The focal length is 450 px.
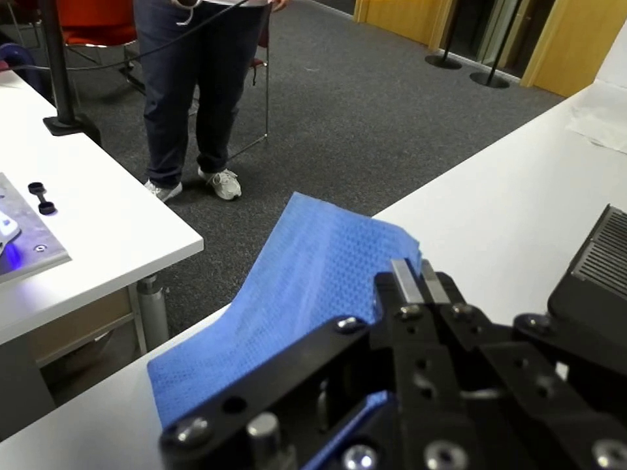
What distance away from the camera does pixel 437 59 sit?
13.687 feet

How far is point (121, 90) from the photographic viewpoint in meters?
2.839

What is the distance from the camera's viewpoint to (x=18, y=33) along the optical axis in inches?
119.70

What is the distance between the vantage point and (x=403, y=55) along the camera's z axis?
415.3cm

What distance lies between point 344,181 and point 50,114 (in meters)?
1.553

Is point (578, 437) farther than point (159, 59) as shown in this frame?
No

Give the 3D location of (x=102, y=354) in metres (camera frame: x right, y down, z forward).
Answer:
(-0.483, 0.274, 1.038)

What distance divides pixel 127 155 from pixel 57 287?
1.837 m

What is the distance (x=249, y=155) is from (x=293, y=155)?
241 millimetres

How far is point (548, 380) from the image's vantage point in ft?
0.296

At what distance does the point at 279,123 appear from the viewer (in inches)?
108.83

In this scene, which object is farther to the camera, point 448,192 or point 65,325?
point 65,325

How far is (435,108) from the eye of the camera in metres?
3.268

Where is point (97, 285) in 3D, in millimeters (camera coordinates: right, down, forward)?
(-295, 69, 618)

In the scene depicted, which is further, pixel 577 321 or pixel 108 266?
pixel 108 266

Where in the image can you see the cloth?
(317,274)

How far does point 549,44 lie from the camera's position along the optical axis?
3719 mm

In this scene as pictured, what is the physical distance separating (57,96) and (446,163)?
216.2 cm
